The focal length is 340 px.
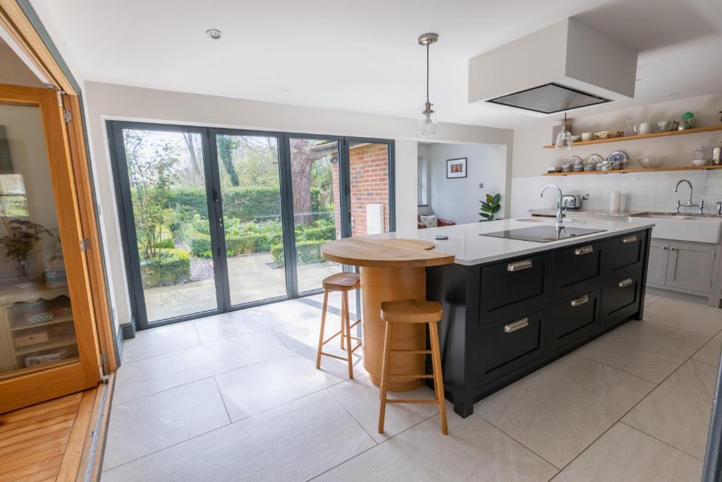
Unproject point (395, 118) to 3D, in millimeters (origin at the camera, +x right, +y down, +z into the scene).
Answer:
(466, -1628, 4504)

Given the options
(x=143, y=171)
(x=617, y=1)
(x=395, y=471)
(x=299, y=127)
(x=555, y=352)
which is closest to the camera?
(x=395, y=471)

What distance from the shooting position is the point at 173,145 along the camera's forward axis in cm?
335

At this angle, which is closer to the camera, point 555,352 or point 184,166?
point 555,352

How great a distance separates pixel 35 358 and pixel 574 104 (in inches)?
177

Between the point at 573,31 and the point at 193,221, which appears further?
the point at 193,221

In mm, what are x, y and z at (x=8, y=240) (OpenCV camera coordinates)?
(-2322, -5, 2221)

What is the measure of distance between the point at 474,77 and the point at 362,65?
90 centimetres

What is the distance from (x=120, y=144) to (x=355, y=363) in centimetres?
288

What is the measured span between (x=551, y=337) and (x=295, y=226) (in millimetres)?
2874

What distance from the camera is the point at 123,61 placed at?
2.44 metres

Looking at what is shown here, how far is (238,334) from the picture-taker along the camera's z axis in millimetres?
3168

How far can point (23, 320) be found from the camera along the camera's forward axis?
2295mm

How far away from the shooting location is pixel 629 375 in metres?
2.34

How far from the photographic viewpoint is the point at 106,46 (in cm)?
221

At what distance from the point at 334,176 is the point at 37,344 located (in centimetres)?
318

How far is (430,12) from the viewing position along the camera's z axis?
6.39 feet

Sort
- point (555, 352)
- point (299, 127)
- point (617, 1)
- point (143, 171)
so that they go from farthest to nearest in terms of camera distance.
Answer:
point (299, 127) → point (143, 171) → point (555, 352) → point (617, 1)

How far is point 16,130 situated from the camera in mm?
2188

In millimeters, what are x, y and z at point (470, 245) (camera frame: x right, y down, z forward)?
(712, 32, 2191)

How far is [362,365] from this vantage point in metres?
2.55

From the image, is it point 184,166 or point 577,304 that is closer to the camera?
point 577,304

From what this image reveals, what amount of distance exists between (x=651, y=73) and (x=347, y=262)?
11.3 feet
